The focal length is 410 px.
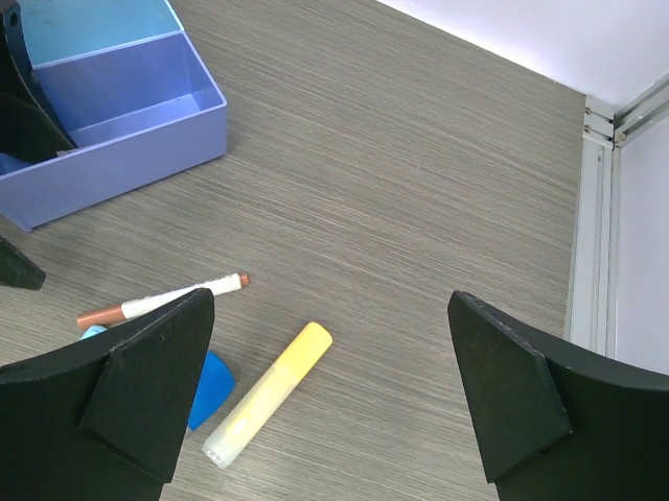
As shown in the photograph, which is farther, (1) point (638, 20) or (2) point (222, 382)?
(1) point (638, 20)

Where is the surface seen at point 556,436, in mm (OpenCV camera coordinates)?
(42, 35, 76)

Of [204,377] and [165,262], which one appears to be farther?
[165,262]

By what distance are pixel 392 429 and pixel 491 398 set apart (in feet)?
0.748

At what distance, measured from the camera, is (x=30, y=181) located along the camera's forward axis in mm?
258

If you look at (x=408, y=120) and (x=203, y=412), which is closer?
(x=203, y=412)

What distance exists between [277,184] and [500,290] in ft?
0.739

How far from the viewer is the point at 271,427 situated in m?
0.296

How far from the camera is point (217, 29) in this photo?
412 mm

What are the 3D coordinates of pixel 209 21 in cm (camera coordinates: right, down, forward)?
(-12.9, -23.3, 41.3)

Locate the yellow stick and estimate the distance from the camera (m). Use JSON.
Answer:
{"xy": [267, 396], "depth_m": 0.288}

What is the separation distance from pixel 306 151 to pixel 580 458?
0.347 m

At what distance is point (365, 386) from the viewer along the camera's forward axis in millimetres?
320

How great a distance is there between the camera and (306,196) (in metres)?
0.367

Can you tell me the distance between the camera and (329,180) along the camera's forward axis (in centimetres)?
37.8

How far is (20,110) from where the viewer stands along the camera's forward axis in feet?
0.844

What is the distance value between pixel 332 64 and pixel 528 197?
0.809ft

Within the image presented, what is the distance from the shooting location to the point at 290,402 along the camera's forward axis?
30.4cm

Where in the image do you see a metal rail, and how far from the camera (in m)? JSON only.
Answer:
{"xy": [596, 240], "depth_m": 0.454}
